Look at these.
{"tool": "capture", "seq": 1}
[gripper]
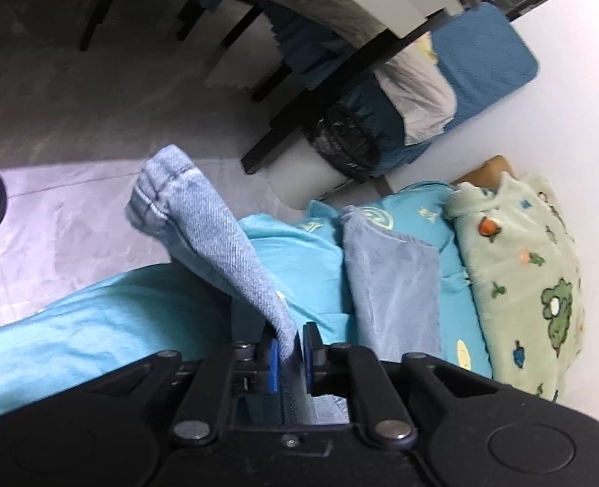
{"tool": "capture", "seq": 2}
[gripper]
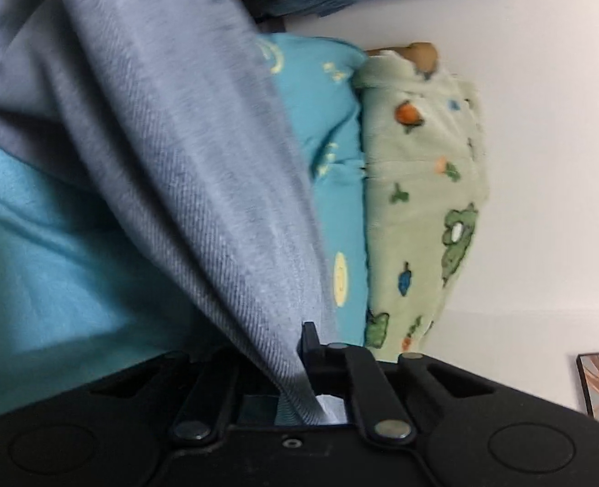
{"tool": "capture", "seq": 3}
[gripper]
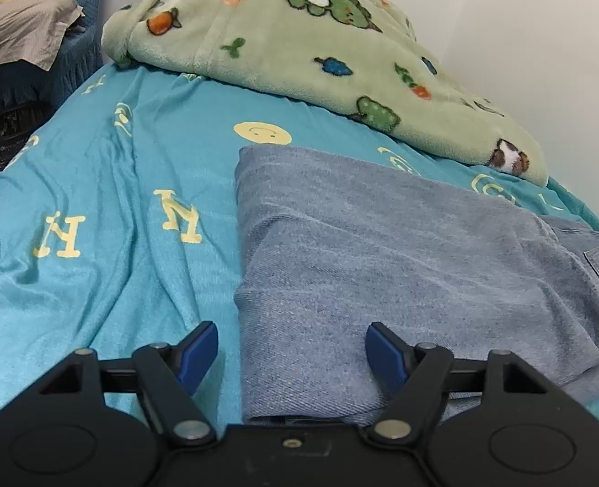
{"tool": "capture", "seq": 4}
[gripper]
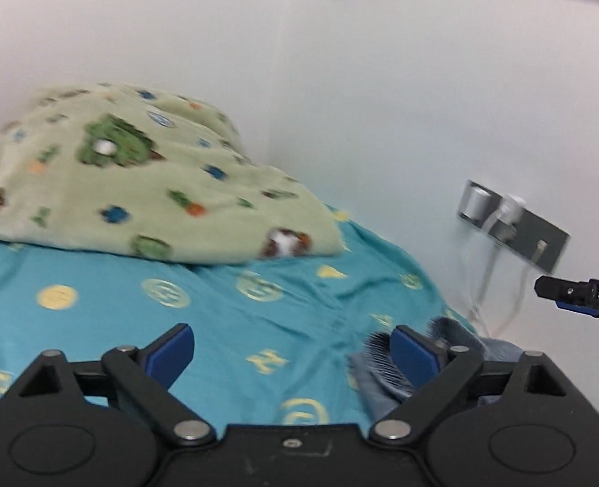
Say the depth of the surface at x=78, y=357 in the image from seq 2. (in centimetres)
11.3 centimetres
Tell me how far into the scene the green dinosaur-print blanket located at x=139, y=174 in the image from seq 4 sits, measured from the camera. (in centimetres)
63.9 centimetres
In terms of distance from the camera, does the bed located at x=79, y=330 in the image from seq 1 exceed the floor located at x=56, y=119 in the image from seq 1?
no
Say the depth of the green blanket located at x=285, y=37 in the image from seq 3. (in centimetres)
47.2 centimetres
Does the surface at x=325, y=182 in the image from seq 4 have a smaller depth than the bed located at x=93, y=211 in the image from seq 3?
no
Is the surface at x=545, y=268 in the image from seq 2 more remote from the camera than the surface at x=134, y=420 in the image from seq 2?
yes
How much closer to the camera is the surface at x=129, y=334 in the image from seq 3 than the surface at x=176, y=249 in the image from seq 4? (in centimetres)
43.4 centimetres
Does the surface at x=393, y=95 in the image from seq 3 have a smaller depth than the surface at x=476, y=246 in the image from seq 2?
yes
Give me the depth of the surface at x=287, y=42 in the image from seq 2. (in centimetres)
36.8 centimetres
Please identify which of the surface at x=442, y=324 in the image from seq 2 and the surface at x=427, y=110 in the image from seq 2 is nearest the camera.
the surface at x=427, y=110 in the image from seq 2
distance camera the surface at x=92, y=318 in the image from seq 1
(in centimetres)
20.8 centimetres
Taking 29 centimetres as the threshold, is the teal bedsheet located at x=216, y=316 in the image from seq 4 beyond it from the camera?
yes
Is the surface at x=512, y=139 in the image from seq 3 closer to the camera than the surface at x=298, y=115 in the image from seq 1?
yes
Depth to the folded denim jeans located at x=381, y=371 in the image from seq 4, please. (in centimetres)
38.3 centimetres
